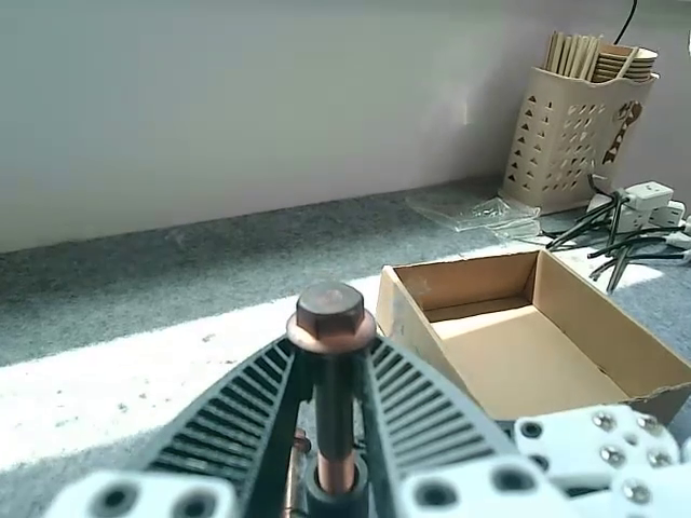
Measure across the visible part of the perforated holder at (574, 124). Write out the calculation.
Real size: about 14.9 cm
Edges: (555, 211), (592, 83)
Size in the image = sqrt((592 - 555)^2 + (211 - 83)^2) = 133 px
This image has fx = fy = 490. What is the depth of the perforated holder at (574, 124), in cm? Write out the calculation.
Depth = focal length * real size / size in the image = 490 * 14.9 / 133 = 54.9 cm
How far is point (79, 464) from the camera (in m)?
0.264
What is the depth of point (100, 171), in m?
0.433
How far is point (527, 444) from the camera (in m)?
0.130
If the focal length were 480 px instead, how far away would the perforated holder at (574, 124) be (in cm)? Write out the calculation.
Depth = focal length * real size / size in the image = 480 * 14.9 / 133 = 53.8 cm
